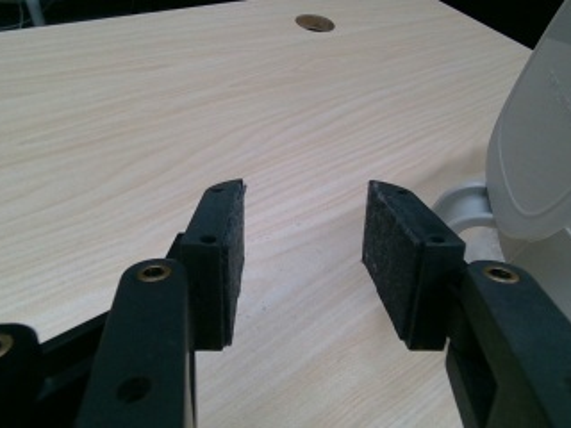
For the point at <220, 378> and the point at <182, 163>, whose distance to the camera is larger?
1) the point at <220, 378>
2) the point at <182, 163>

2) the point at <182, 163>

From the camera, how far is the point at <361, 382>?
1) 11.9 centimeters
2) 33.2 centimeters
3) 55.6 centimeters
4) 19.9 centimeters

4) 19.9 centimeters

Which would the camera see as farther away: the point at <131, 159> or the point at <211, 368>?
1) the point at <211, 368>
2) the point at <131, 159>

2) the point at <131, 159>

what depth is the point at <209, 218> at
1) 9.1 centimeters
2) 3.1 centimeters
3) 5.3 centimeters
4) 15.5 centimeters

1) 9.1 centimeters

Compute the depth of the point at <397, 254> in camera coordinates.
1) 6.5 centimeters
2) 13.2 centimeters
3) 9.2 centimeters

3) 9.2 centimeters

